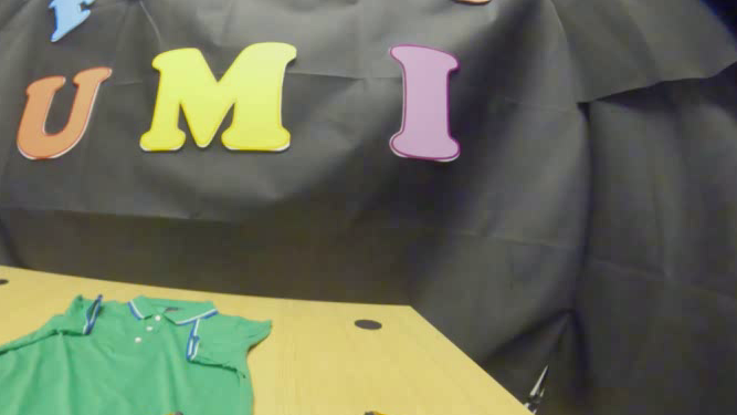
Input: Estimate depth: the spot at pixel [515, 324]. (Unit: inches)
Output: 28.7 inches.
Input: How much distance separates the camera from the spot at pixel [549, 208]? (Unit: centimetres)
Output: 76.3 centimetres.
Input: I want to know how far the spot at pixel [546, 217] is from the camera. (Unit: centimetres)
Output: 75.9 centimetres.
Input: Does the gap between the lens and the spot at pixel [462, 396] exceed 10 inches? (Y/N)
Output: Y.
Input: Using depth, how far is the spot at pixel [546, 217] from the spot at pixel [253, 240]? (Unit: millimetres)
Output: 666 millimetres.
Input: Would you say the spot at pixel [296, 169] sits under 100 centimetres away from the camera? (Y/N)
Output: Y.
